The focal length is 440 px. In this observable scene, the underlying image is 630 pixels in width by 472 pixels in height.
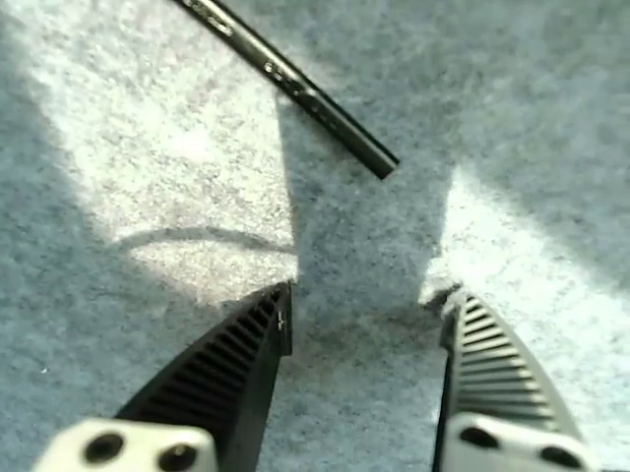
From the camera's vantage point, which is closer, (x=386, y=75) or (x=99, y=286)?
(x=386, y=75)

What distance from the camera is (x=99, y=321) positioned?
5.73 inches

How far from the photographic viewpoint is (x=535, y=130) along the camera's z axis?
0.295ft

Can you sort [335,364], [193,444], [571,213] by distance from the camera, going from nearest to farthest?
[193,444], [571,213], [335,364]

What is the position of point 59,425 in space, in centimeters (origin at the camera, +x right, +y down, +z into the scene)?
(-11.1, 8.3, 19.4)

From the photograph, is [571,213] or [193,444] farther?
[571,213]

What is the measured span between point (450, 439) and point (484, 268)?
53 mm

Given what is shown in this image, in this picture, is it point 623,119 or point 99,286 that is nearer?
point 623,119

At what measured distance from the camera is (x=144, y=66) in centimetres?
9.1

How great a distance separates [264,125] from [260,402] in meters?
0.063

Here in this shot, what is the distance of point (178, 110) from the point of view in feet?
0.316

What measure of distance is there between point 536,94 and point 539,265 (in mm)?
45

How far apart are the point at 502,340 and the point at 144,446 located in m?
0.075

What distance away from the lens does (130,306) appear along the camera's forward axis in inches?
5.49

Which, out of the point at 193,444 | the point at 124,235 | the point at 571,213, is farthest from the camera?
the point at 124,235

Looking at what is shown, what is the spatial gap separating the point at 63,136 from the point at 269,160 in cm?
4.8

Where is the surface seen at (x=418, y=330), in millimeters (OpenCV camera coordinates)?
(31, 28, 131)

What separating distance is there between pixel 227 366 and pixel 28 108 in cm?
7.3

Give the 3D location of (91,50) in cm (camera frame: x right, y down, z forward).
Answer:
(-4.5, -3.8, 9.0)

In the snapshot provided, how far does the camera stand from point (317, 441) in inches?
7.01

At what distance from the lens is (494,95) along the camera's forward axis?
0.284 feet

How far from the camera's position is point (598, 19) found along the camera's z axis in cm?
7.6

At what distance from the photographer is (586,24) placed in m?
0.077
